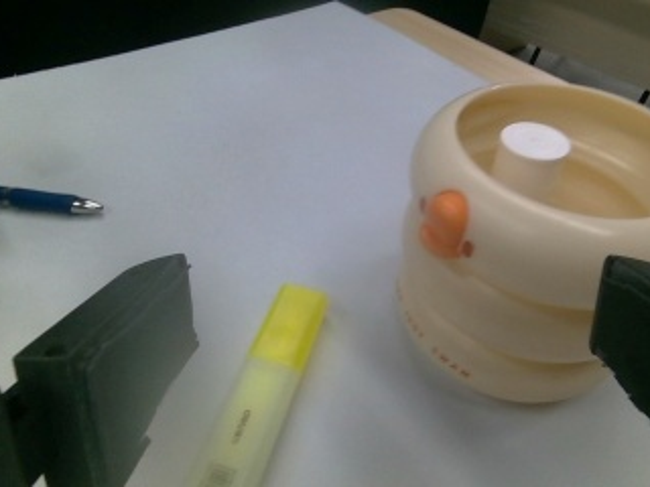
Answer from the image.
[request] what's the real distance the surface at (565, 108) to the surface at (230, 366)
A rough figure will do.
[reply] Taking depth into account, the surface at (565, 108) and the surface at (230, 366) are 178 mm apart.
[request] Farther one, the surface at (565, 108) or the surface at (275, 254)?
[reply] Of the surface at (565, 108) and the surface at (275, 254), the camera is farther from the surface at (275, 254).
[request] Is the surface at (563, 187) nearer to the camera than the surface at (246, 141), or the other way round?
[reply] Comparing how far the surface at (246, 141) and the surface at (563, 187) are from the camera, the nearer is the surface at (563, 187).
[request] Report the depth value at the surface at (573, 203). A rough figure will do.
[reply] Relative to the camera, the surface at (573, 203) sits at a depth of 184 mm.
[request] Depth to the surface at (230, 366), please. A rough figure will do.
[reply] The camera is separated from the surface at (230, 366) by 198 mm.
